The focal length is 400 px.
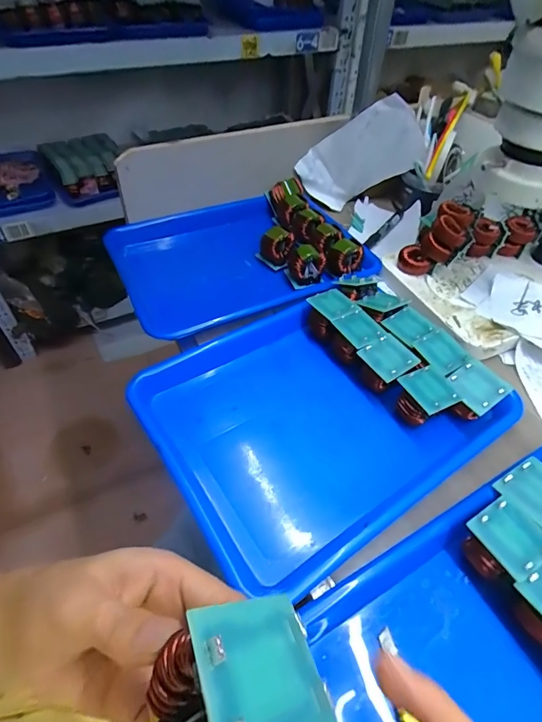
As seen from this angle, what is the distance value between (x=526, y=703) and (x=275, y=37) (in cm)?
138.7

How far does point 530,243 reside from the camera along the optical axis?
0.563 metres

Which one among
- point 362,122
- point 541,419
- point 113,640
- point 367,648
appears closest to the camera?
point 113,640

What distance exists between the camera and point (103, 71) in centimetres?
96.7

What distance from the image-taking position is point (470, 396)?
0.382 m

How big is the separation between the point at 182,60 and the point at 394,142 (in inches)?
28.26

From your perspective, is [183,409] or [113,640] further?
[183,409]

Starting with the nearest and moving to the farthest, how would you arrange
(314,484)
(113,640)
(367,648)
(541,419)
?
(113,640), (367,648), (541,419), (314,484)

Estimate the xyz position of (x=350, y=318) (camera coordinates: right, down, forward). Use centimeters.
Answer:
(8.9, -4.7, 44.4)

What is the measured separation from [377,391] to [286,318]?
5.37 inches

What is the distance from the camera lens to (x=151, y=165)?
56.8 centimetres

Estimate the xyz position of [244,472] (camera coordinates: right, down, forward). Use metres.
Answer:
(-0.032, 0.134, 0.479)

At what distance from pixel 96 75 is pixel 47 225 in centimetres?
41.9

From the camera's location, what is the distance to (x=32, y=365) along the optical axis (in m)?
1.497

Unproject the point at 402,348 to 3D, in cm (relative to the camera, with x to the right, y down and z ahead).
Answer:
(13.7, -1.3, 41.5)

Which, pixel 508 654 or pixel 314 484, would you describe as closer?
pixel 508 654

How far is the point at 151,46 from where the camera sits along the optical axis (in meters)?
0.946

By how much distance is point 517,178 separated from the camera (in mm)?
389

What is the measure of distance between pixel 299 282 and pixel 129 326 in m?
1.103

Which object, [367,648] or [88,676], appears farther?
[367,648]

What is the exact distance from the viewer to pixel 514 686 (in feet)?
0.894

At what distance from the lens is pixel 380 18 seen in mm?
548

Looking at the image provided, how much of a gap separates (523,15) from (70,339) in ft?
4.928
